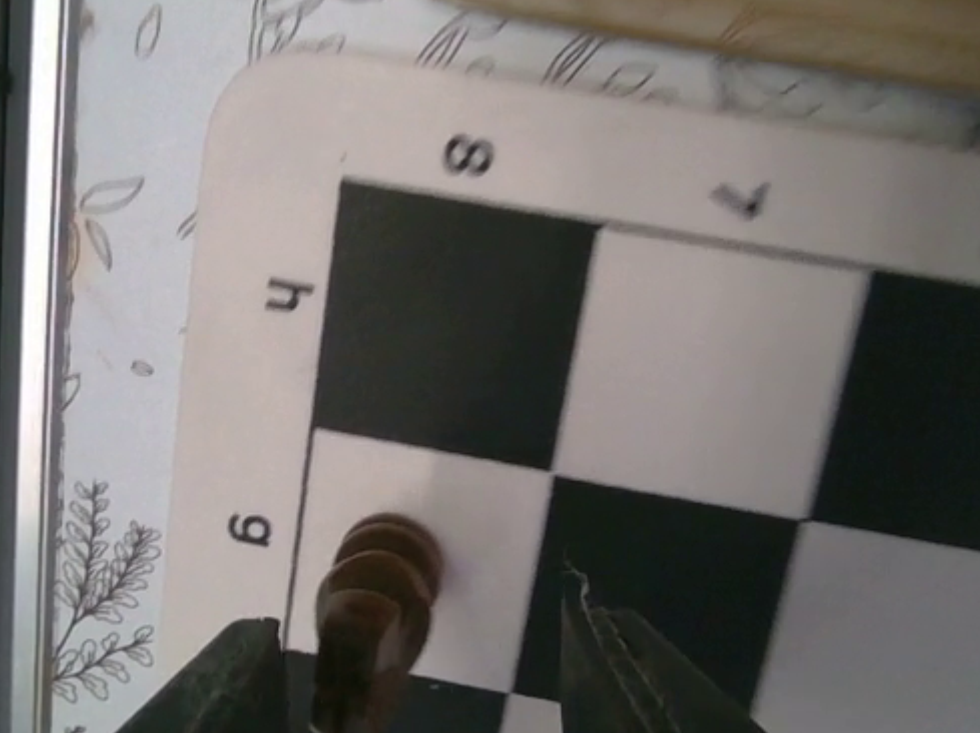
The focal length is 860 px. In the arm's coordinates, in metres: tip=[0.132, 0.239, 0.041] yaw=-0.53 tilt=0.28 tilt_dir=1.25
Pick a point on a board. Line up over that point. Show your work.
Board: at (822, 379)
Going straight down, the gripper lands at: (457, 540)
Error right in the image ≈ 0.052 m
Error up in the image ≈ 0.025 m
Image right, in the arm's axes = (cos(yaw), sin(yaw)) = (cos(-0.53), sin(-0.53)) = (0.863, -0.506)
Image up, in the arm's axes = (-sin(yaw), cos(yaw)) = (0.506, 0.863)
Move = error right × image right + error up × image up = 0.052 × (0.863, -0.506) + 0.025 × (0.506, 0.863) = (0.058, -0.005) m
New position = tip + move = (0.132, 0.239) + (0.058, -0.005) = (0.190, 0.234) m
Distance to move = √(0.058² + (-0.005)²) = 0.058 m
Already lined up (within 0.02 m)? 0.058 ≥ 0.02, so no
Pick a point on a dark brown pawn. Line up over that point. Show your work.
Dark brown pawn: at (379, 585)
Going straight down, the gripper lands at: (457, 540)
Error right in the image ≈ -0.009 m
Error up in the image ≈ 0.002 m
Image right, in the arm's axes = (cos(yaw), sin(yaw)) = (cos(-0.53), sin(-0.53)) = (0.863, -0.506)
Image up, in the arm's axes = (-sin(yaw), cos(yaw)) = (0.506, 0.863)
Move = error right × image right + error up × image up = -0.009 × (0.863, -0.506) + 0.002 × (0.506, 0.863) = (-0.007, 0.006) m
New position = tip + move = (0.132, 0.239) + (-0.007, 0.006) = (0.125, 0.245) m
Distance to move = √((-0.007)² + 0.006²) = 0.009 m
Already lined up (within 0.02 m)? 0.009 < 0.02, so yes
